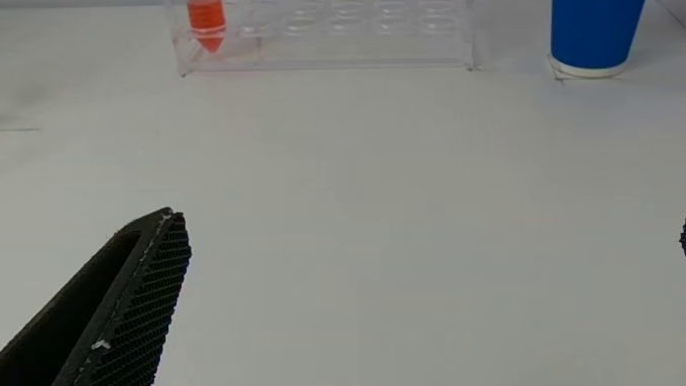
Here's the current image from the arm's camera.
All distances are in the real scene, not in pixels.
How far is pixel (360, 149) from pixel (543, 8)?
307 mm

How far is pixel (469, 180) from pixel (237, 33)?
266 mm

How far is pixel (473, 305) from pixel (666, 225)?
127 mm

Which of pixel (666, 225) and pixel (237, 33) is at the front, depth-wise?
pixel (666, 225)

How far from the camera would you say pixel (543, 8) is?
635 mm

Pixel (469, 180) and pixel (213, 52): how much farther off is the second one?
158 mm

